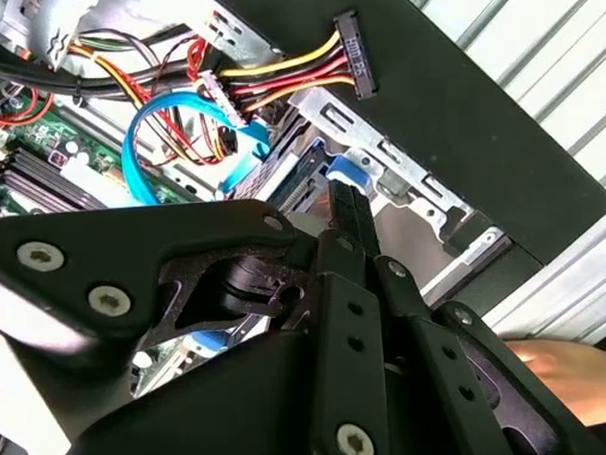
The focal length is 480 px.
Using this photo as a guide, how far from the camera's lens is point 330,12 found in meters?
0.147

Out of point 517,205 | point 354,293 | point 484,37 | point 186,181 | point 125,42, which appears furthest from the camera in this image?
point 186,181

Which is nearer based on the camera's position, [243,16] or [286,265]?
[286,265]

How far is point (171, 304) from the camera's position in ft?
0.320

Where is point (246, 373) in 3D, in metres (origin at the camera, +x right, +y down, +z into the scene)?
(-0.009, 0.024, 0.076)

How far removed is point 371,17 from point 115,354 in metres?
0.124

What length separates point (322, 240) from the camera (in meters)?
0.121

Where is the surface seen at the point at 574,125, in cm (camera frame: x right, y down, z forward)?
(19.7, -7.4, 34.1)

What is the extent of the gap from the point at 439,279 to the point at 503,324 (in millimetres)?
268

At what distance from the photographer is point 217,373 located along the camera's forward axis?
74 millimetres

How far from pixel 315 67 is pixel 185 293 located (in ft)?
0.277

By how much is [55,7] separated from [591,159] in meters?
0.365

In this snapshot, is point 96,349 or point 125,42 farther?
point 125,42

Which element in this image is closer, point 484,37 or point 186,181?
point 484,37

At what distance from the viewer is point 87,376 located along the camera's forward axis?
0.231ft

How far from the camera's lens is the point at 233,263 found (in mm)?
110

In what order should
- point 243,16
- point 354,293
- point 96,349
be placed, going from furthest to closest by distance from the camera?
point 243,16
point 354,293
point 96,349

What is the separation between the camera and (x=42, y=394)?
0.216ft

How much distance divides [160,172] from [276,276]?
26.4cm

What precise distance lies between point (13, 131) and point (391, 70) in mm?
285

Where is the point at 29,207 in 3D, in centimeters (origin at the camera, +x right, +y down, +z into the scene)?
(-20.4, -1.5, 35.7)

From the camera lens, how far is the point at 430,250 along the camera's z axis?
9.61 inches

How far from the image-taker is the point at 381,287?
121 mm
